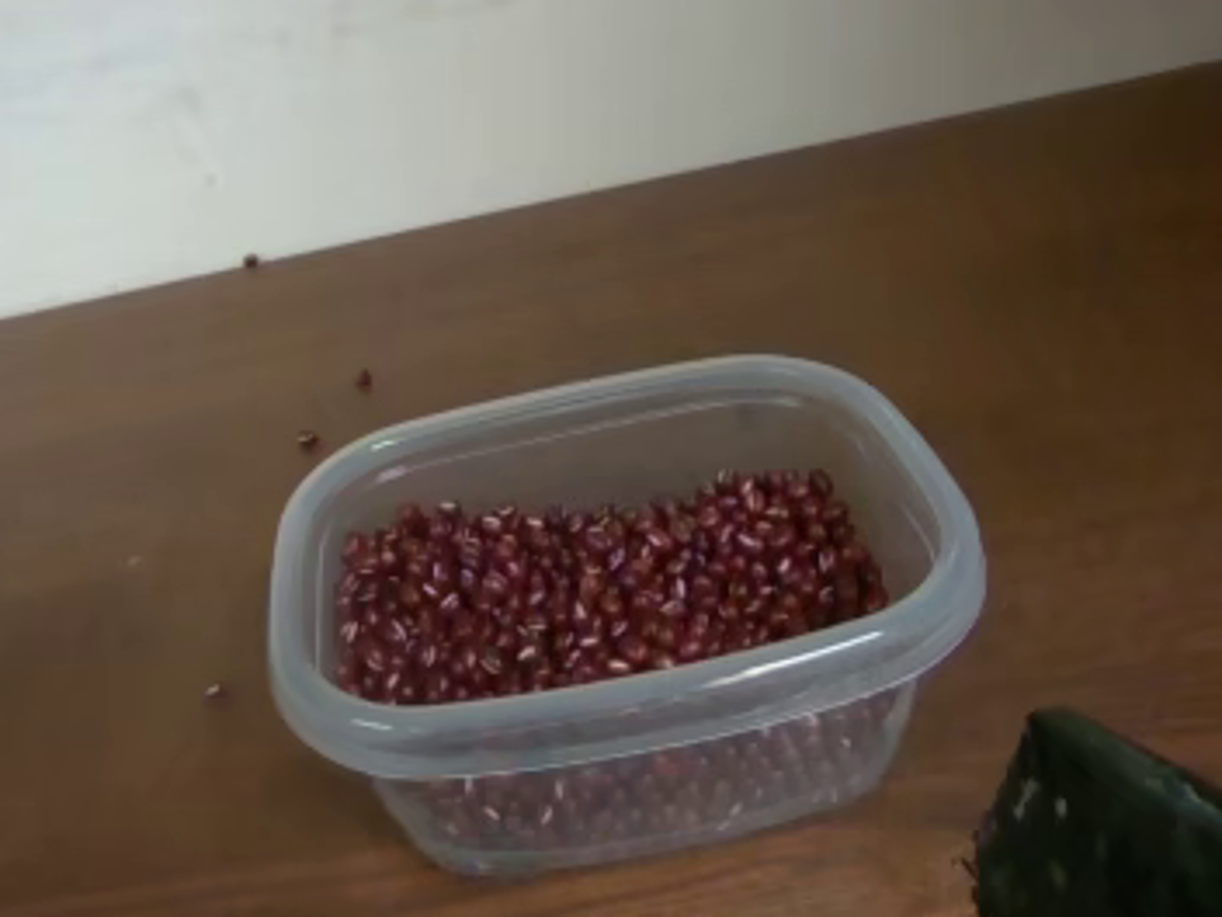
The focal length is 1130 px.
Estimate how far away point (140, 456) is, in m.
0.477
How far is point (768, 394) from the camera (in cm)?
30.9
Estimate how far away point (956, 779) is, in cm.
27.4
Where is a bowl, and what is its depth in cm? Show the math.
Position in the image: (675, 758)
Opposite edges: (272, 688), (980, 546)
Apparent size = √((980 - 272)² + (688 - 546)²) = 722 px
True size ≈ 15.4 cm
Depth = focal length · true size / apparent size = 1130 · 15.4 / 722 = 24.1 cm
